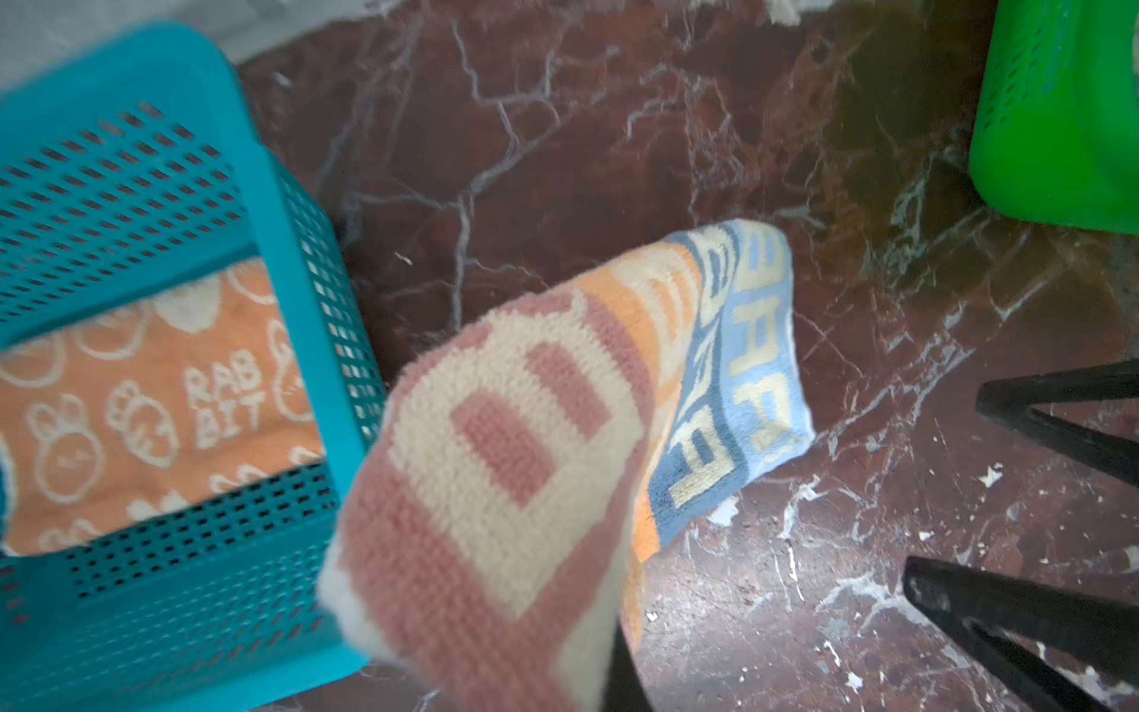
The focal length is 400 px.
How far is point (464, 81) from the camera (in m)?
0.261
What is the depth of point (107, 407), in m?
0.251
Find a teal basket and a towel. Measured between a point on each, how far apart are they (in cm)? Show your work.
Teal basket: pixel (172, 616), depth ≈ 23.6 cm
Towel: pixel (156, 401), depth ≈ 25.2 cm
Offset in the image plane ≈ 12.0 cm
Depth offset = 25.2 − 23.6 = 1.6 cm
Total distance = √(offset in the image plane² + depth offset²) = √(12.0² + 1.6²) = 12.1 cm
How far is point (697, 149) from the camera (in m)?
0.250
